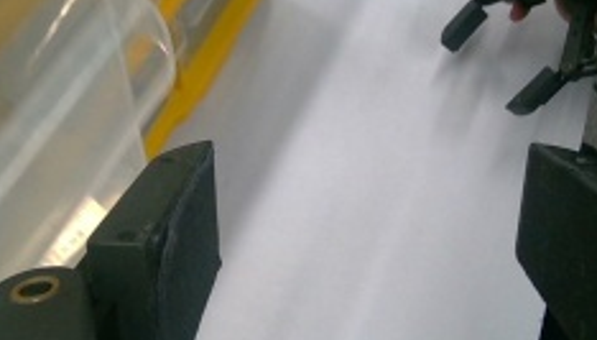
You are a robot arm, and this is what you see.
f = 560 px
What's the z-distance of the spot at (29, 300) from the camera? ~6.7 centimeters
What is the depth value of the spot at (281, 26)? ~46.1 centimeters
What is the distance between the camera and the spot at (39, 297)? ~6.7 centimeters
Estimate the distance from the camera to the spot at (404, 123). ~43.7 centimeters
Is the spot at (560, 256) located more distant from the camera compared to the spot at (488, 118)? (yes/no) No
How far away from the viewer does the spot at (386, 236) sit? ~39.8 centimeters
